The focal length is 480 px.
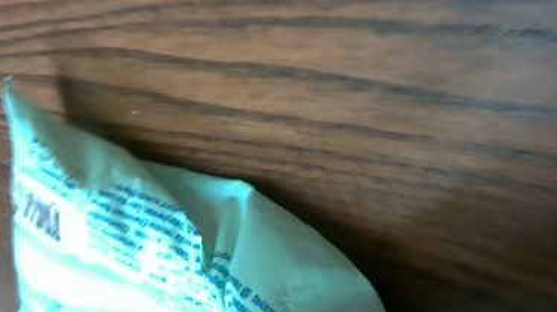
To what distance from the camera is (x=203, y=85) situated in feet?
0.342

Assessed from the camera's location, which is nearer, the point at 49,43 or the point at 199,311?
the point at 199,311

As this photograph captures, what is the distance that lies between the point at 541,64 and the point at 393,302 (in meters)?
0.052

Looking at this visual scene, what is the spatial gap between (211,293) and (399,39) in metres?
0.061

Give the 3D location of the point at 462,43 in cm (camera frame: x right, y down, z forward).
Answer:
(2.7, -1.6, 7.1)

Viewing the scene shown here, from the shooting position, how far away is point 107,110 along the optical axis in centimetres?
12.8

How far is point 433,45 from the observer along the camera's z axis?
74 mm

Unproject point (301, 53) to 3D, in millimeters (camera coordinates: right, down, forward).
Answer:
(4, -18, 88)

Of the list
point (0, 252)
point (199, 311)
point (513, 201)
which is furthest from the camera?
point (0, 252)

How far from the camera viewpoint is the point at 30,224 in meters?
0.133

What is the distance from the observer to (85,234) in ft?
0.387

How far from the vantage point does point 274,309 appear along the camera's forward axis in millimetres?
81

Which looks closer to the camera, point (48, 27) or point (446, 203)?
point (446, 203)

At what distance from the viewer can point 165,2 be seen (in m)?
0.103

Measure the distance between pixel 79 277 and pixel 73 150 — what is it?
0.110 feet

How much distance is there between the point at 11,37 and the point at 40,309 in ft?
0.270

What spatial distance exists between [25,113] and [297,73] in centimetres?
8.5

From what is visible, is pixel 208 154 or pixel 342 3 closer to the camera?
pixel 342 3

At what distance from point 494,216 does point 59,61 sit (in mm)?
116

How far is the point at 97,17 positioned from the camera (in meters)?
0.117

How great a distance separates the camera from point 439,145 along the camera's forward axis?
0.257 ft

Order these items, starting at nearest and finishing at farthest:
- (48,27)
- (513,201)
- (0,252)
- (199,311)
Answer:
(513,201)
(199,311)
(48,27)
(0,252)

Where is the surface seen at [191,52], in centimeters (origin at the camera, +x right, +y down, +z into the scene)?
(-1.9, -2.2, 10.3)
